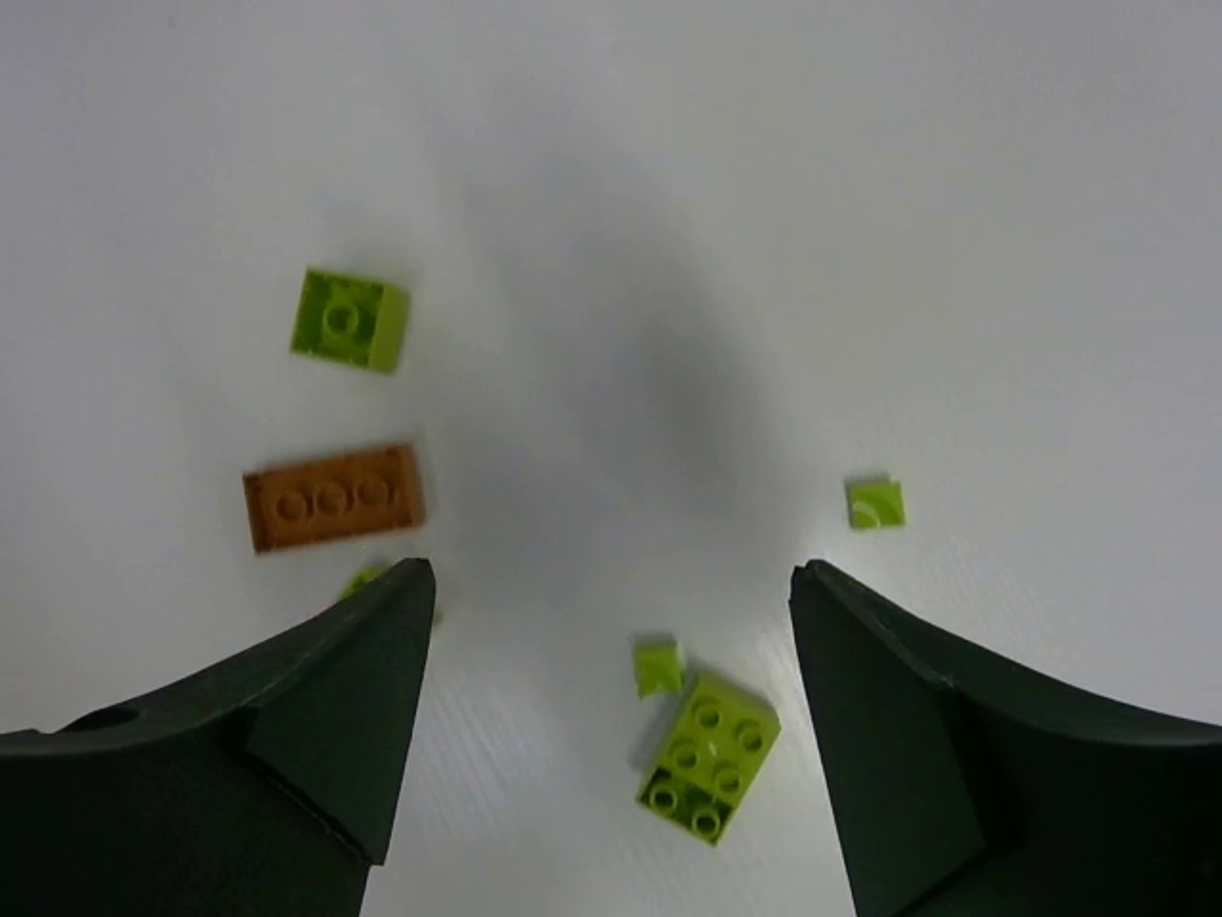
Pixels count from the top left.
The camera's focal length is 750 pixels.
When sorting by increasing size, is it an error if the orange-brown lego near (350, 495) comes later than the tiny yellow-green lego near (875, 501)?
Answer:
no
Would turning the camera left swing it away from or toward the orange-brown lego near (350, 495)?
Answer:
toward
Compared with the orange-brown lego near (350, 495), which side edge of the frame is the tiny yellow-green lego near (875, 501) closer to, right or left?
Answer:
right
